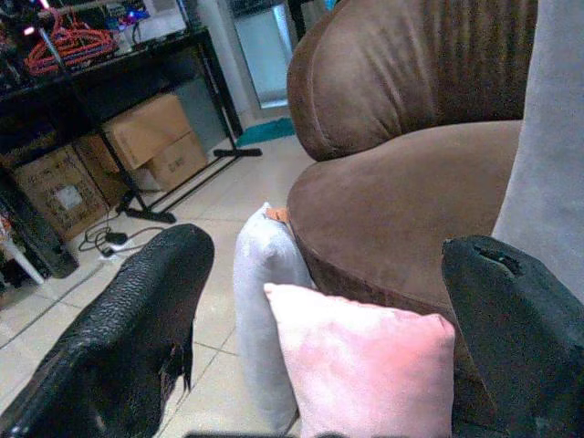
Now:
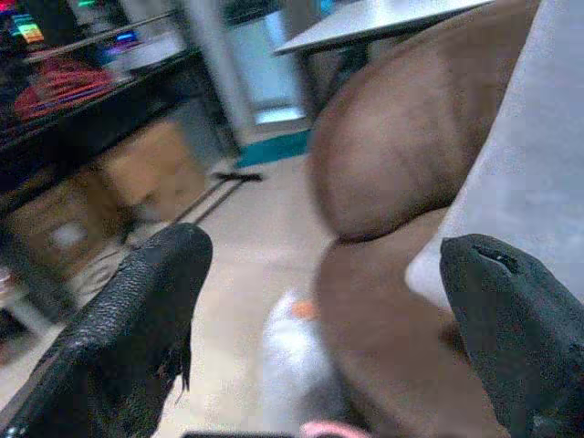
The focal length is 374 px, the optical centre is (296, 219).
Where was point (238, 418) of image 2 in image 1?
[218, 342]
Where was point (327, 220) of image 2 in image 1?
[305, 134]
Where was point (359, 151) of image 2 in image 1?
[335, 65]
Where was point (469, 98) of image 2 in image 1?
[440, 17]
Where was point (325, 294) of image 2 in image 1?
[298, 195]
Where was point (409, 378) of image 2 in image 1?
[365, 239]
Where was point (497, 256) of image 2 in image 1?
on the gripper
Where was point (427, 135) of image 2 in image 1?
[401, 54]
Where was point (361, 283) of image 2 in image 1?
[332, 180]
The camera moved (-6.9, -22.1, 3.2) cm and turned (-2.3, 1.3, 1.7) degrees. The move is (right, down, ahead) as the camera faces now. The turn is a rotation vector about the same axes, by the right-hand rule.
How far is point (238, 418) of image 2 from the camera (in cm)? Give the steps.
Same point in image 1: (218, 342)
Lens distortion: small
Without the rotation = (218, 342) rotated by (2.3, -1.3, -1.7) degrees = (214, 328)
Shift in y = 328 - 418 = -90 px
Pixels from centre = 328 - 219 = 109 px
Depth = (focal length * move down - pixels from centre * move ahead) / shift = (374 * (-22.1) - 109 * 3.2) / (-90) = (-8265.4 - 348.8) / (-90) = -8614.2 / (-90) = 95.7 cm
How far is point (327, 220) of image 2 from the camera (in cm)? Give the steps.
Same point in image 1: (305, 134)
Lens distortion: small
Without the rotation = (305, 134) rotated by (2.3, -1.3, -1.7) degrees = (294, 118)
Shift in y = 118 - 220 = -102 px
Pixels from centre = 118 - 219 = -101 px
Depth = (focal length * move down - pixels from centre * move ahead) / shift = (374 * (-22.1) - (-101) * 3.2) / (-102) = (-8265.4 - (-323.2)) / (-102) = -7942.2 / (-102) = 77.9 cm
